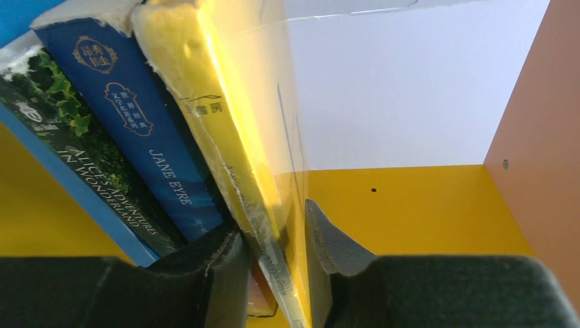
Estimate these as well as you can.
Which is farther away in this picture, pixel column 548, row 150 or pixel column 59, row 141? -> Pixel column 548, row 150
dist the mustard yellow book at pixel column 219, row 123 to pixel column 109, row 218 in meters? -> About 0.071 metres
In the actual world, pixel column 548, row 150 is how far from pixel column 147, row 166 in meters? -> About 0.287 metres
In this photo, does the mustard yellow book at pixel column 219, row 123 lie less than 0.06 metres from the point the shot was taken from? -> No
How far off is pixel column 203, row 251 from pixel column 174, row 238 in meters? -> About 0.054 metres
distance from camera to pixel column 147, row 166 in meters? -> About 0.101 metres
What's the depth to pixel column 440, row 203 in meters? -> About 0.304 metres
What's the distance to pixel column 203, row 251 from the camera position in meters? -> About 0.081 metres
